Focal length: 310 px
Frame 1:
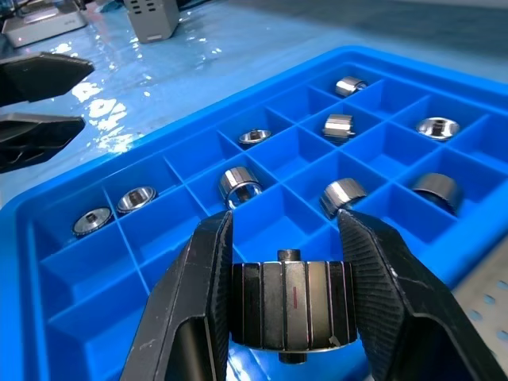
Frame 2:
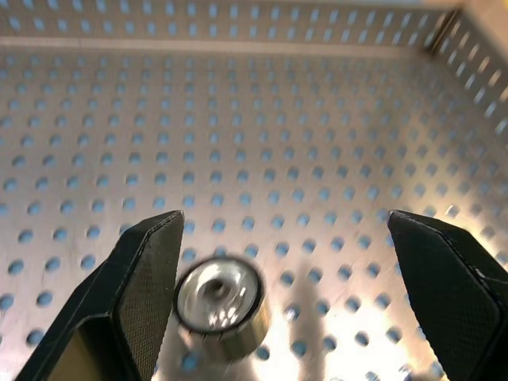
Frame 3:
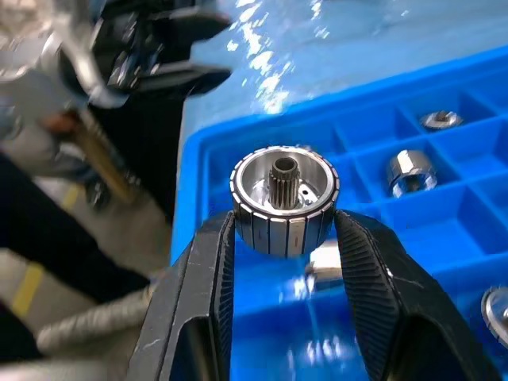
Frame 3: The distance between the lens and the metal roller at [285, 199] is 10.1 cm.
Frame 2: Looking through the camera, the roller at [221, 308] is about 10.5 cm away.
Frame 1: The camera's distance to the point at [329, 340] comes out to 7.4 cm.
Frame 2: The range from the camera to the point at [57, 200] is 15.9 cm.
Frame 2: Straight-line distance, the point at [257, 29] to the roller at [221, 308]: 20.7 cm.
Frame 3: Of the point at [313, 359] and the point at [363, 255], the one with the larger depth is the point at [313, 359].
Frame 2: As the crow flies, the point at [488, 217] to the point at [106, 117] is 23.5 cm.
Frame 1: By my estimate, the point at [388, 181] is 20.7 cm from the camera.
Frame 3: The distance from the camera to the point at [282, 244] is 10.3 cm.
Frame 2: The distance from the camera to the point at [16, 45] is 21.4 cm.
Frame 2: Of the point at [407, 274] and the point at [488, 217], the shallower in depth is the point at [407, 274].
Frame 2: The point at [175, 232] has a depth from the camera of 9.1 cm.
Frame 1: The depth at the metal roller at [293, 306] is 7.6 cm.
